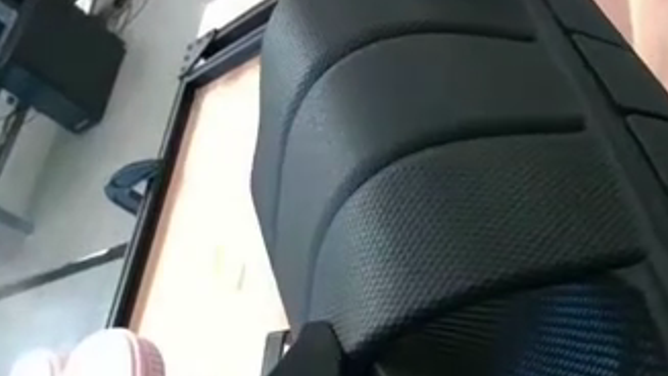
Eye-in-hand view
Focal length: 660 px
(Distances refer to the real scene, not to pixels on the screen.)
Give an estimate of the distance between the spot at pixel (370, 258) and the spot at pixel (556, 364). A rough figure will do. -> Approximately 0.03 metres
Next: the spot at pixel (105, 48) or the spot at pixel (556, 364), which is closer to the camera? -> The spot at pixel (556, 364)
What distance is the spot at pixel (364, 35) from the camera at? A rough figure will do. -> Approximately 0.12 metres
